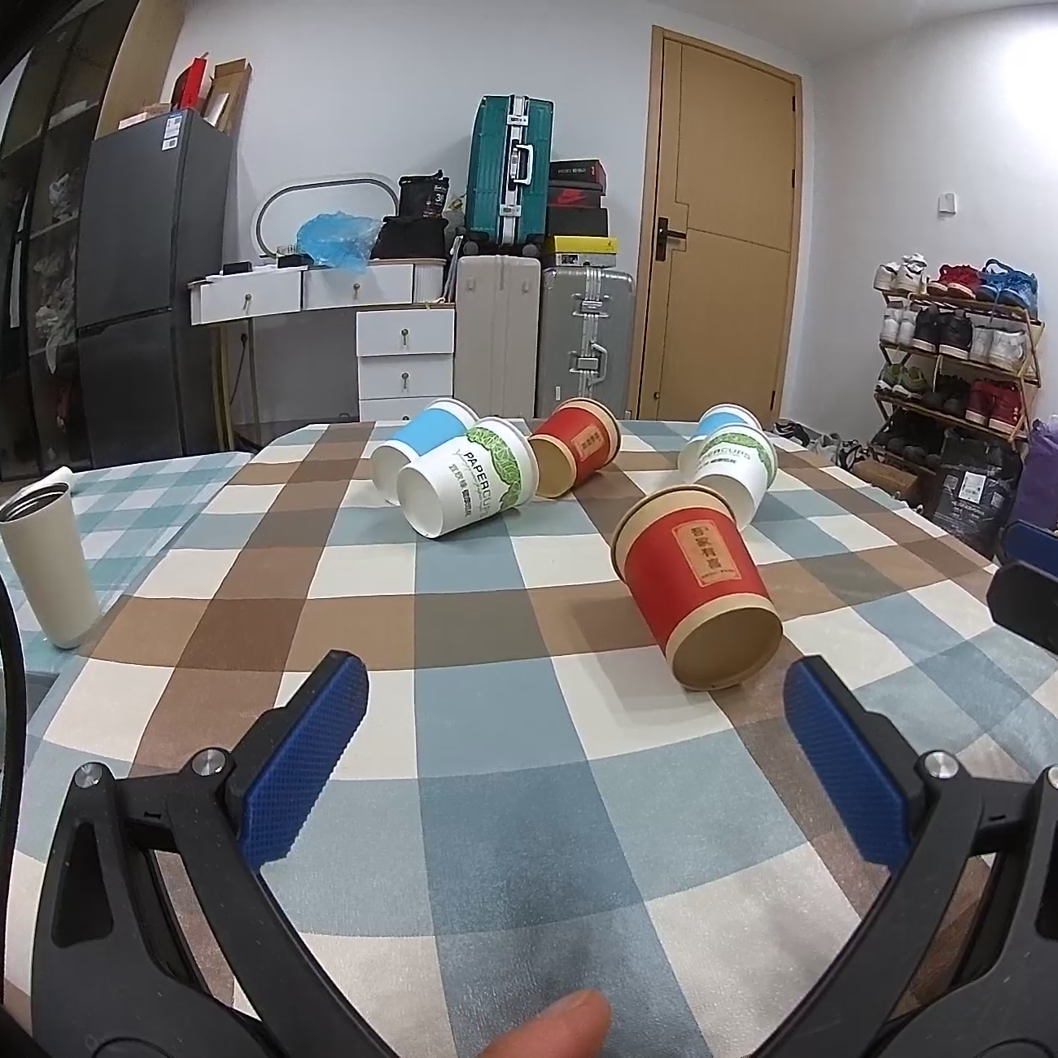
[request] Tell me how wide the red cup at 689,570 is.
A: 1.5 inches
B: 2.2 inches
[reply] B: 2.2 inches
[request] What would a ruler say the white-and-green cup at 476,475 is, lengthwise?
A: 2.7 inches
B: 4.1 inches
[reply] B: 4.1 inches
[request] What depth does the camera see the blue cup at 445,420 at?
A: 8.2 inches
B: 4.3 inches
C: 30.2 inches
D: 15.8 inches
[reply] D: 15.8 inches
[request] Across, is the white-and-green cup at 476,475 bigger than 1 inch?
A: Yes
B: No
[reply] A: Yes
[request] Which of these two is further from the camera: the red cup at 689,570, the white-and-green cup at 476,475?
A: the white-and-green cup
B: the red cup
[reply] A: the white-and-green cup
